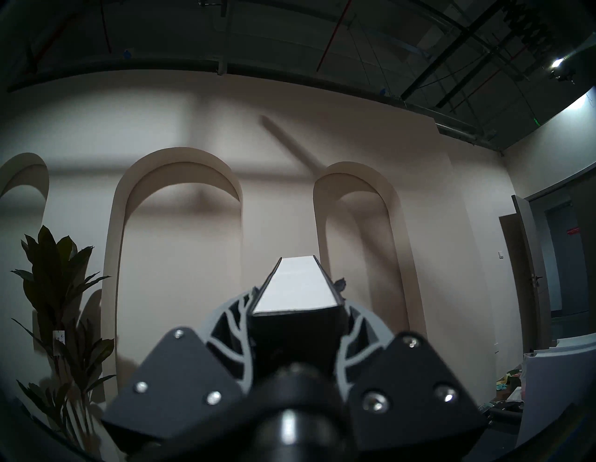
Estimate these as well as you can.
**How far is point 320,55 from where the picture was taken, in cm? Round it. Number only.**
334

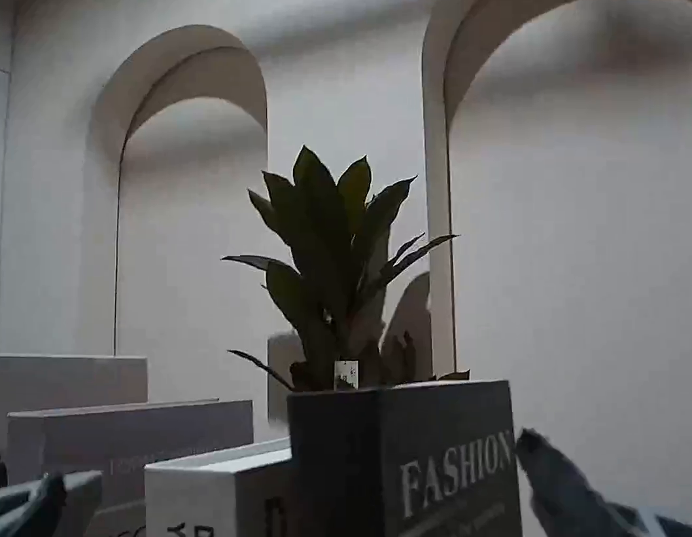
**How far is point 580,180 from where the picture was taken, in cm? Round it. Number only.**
170

